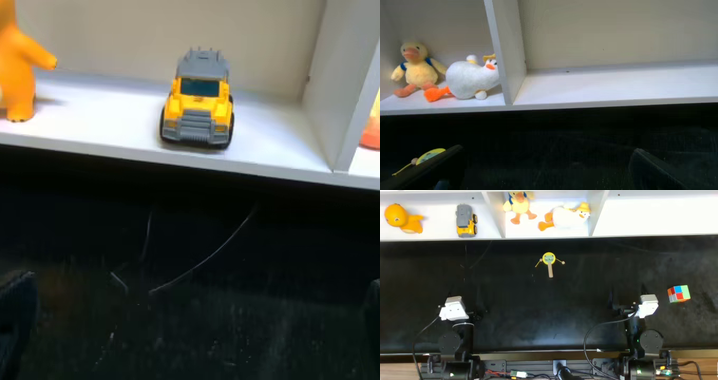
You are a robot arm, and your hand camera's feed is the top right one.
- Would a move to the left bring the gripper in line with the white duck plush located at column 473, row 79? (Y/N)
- Y
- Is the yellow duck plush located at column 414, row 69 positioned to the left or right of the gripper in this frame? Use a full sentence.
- To reach the yellow duck plush located at column 414, row 69, the hand has to go left.
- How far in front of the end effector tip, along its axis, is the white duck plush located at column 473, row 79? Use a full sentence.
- The remaining forward travel before the fingers are even with the white duck plush located at column 473, row 79 is 228 millimetres.
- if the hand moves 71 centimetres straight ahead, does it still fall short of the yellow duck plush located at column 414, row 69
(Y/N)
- N
